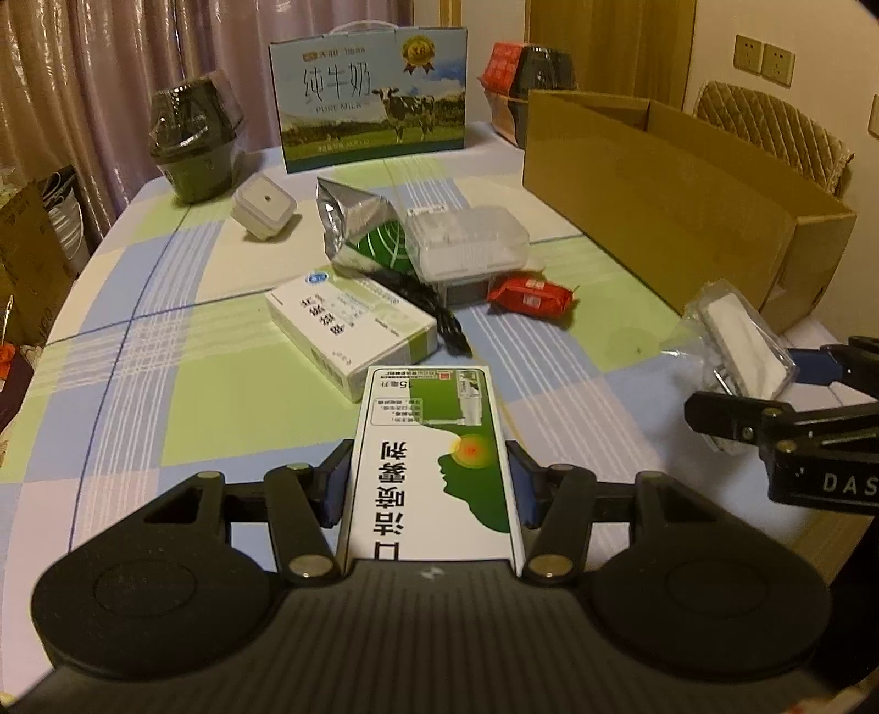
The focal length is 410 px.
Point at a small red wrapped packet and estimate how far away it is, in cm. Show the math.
Position in the image: (530, 297)
Edge pixels: (493, 285), (569, 309)
Size in pixels = √((569 − 493)² + (309 − 285)²) = 80 px
Actual size ≈ 6.0 cm
Depth = focal length × actual size / size in pixels = 410 × 6.0 / 80 = 30.8 cm
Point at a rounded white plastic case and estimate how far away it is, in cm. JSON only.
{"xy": [264, 206], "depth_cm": 37.6}
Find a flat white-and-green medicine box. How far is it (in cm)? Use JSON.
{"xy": [352, 330], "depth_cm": 25.9}
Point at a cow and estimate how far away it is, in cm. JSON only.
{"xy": [412, 112], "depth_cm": 51.8}
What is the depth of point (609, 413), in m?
0.24
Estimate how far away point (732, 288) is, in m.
0.17
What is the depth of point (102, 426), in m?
0.23
